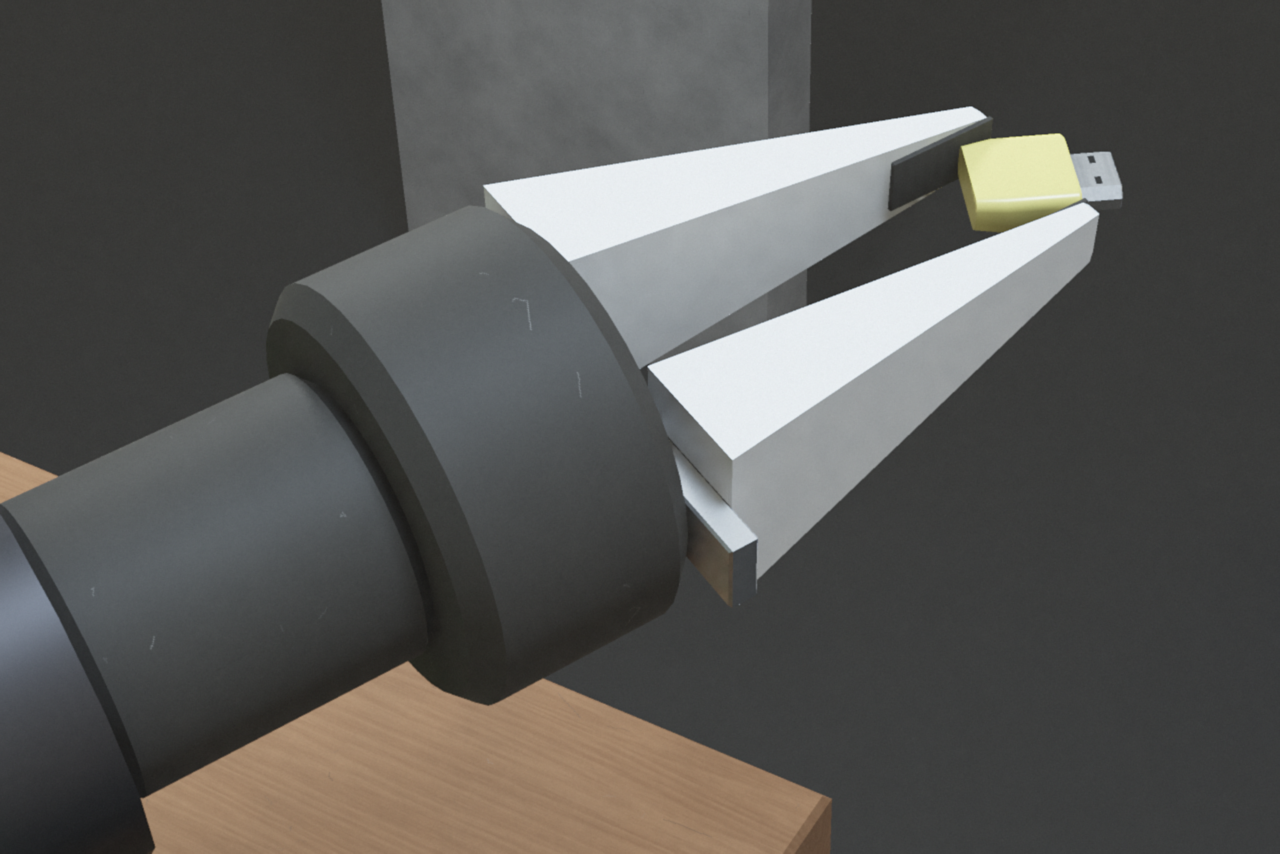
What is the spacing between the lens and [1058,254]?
1.448ft

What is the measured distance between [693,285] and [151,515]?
0.403ft

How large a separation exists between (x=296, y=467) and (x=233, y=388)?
146.2 centimetres

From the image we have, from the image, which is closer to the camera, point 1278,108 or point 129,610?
point 129,610

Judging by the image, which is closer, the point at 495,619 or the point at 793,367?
the point at 495,619

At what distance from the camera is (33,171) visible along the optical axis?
206.5cm

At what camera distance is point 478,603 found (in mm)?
379

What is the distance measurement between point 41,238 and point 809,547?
29.79 inches

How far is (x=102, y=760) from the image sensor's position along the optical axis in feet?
1.171

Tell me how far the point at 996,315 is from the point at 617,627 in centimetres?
9.6

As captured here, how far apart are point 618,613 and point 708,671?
1.175 m

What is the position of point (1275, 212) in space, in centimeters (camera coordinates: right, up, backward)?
(53.7, 18.1, -195.4)

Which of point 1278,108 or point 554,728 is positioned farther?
point 1278,108

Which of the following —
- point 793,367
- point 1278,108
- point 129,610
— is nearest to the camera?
point 129,610

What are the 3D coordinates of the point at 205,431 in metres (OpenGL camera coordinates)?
(-0.073, -0.001, -0.386)

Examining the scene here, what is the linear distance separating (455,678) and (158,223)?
165.2 cm

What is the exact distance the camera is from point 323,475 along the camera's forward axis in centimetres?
38.0

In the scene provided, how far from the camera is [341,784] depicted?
0.634 m

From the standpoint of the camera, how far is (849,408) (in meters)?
0.410

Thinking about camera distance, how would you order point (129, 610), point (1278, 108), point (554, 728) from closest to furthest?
point (129, 610)
point (554, 728)
point (1278, 108)

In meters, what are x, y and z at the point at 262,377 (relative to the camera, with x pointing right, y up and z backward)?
(-0.298, 0.039, -1.827)

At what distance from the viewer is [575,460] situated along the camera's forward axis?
379 millimetres

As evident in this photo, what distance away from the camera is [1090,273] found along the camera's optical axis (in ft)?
6.222
